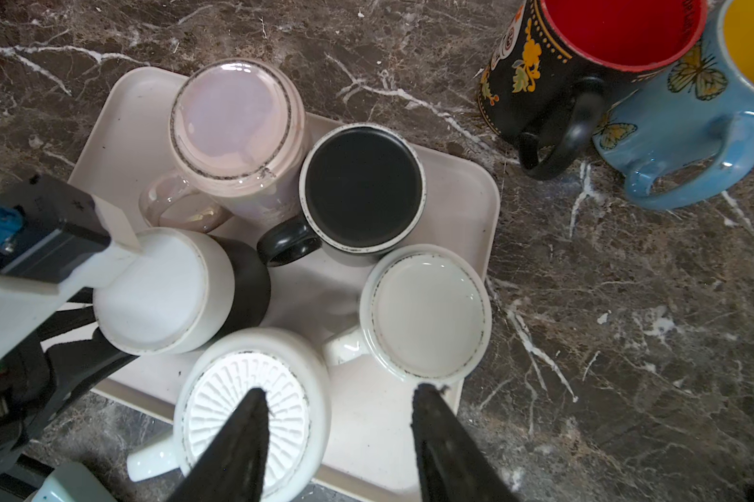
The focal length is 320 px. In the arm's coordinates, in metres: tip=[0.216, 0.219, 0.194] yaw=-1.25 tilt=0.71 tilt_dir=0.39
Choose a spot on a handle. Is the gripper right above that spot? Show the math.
Handle: pixel (684, 197)
Where the gripper would land: (348, 348)
Gap right in the picture ≈ 0.230 m
Gap up in the picture ≈ 0.091 m
Picture right, in the arm's axes = (cos(yaw), sin(yaw)) = (cos(-1.25), sin(-1.25)) = (0.315, -0.949)
Picture up, in the arm's axes = (-sin(yaw), cos(yaw)) = (0.949, 0.315)
Move = gap right × picture right + gap up × picture up = 0.230 × (0.315, -0.949) + 0.091 × (0.949, 0.315) = (0.159, -0.190) m
Goal = tip + move = (0.216, 0.219) + (0.159, -0.190) = (0.375, 0.029) m
Length of the move = √(0.159² + (-0.190)²) = 0.248 m
Lined up (within 0.02 m)? 0.248 ≥ 0.02, so no
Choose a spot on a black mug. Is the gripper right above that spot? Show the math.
Black mug: pixel (362, 173)
Where the gripper would land: (348, 348)
Gap right in the picture ≈ 0.010 m
Gap up in the picture ≈ 0.100 m
Picture right, in the arm's axes = (cos(yaw), sin(yaw)) = (cos(-1.25), sin(-1.25)) = (0.315, -0.949)
Picture up, in the arm's axes = (-sin(yaw), cos(yaw)) = (0.949, 0.315)
Move = gap right × picture right + gap up × picture up = 0.010 × (0.315, -0.949) + 0.100 × (0.949, 0.315) = (0.098, 0.022) m
Goal = tip + move = (0.216, 0.219) + (0.098, 0.022) = (0.314, 0.241) m
Length of the move = √(0.098² + 0.022²) = 0.100 m
Lined up (within 0.02 m)? 0.100 ≥ 0.02, so no
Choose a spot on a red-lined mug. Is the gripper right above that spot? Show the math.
Red-lined mug: pixel (608, 20)
Where the gripper would land: (348, 348)
Gap right in the picture ≈ 0.211 m
Gap up in the picture ≈ 0.232 m
Picture right, in the arm's axes = (cos(yaw), sin(yaw)) = (cos(-1.25), sin(-1.25)) = (0.315, -0.949)
Picture up, in the arm's axes = (-sin(yaw), cos(yaw)) = (0.949, 0.315)
Move = gap right × picture right + gap up × picture up = 0.211 × (0.315, -0.949) + 0.232 × (0.949, 0.315) = (0.287, -0.127) m
Goal = tip + move = (0.216, 0.219) + (0.287, -0.127) = (0.503, 0.092) m
Length of the move = √(0.287² + (-0.127)²) = 0.314 m
Lined up (within 0.02 m)? 0.314 ≥ 0.02, so no
